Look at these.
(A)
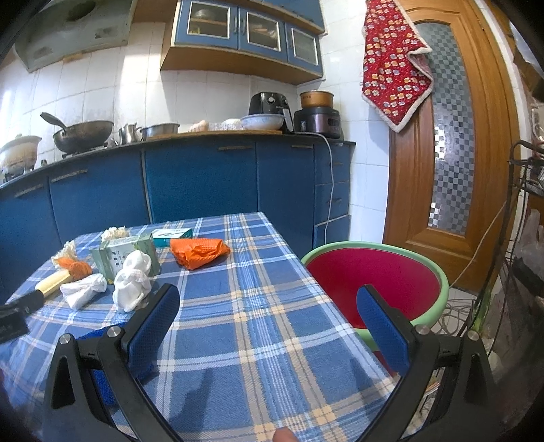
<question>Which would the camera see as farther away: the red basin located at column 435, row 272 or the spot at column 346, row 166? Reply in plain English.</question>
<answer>The farther one is the spot at column 346, row 166.</answer>
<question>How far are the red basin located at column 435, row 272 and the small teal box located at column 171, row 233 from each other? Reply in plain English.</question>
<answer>They're about 0.460 m apart.</answer>
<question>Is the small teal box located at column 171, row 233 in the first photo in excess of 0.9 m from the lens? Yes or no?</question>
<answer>No.</answer>
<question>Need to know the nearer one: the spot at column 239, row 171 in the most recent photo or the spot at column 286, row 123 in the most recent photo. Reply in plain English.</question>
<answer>Looks like the spot at column 239, row 171 in the most recent photo.</answer>
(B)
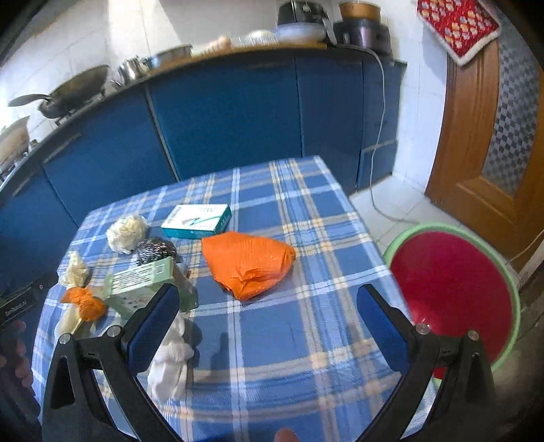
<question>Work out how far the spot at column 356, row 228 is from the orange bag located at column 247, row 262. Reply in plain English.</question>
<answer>About 0.135 m.</answer>
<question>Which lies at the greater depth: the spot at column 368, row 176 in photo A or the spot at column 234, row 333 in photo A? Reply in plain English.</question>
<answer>The spot at column 368, row 176 in photo A.</answer>
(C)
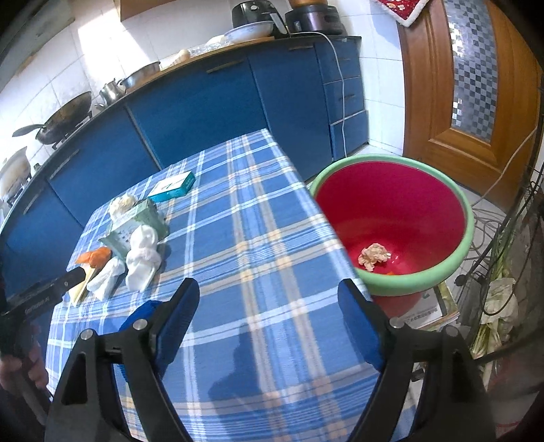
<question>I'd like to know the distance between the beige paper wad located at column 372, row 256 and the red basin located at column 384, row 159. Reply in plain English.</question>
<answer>approx 0.217 m</answer>
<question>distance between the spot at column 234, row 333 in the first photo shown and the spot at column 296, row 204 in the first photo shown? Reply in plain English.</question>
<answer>About 0.951 m, straight-line.</answer>
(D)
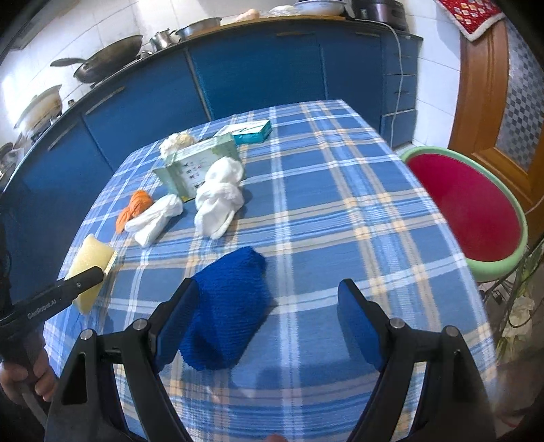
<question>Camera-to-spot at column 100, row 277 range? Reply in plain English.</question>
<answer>It's roughly 0.163 m from the lens.</answer>
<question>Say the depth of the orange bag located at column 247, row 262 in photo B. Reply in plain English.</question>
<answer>I'd estimate 0.184 m.</answer>
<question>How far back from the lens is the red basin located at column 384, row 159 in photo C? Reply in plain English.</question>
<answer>The camera is 0.315 m from the red basin located at column 384, row 159 in photo C.</answer>
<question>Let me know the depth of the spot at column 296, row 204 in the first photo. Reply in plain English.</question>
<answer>The camera is 1.081 m from the spot at column 296, row 204 in the first photo.</answer>
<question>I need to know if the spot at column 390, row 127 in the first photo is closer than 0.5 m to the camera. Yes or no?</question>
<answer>No.</answer>
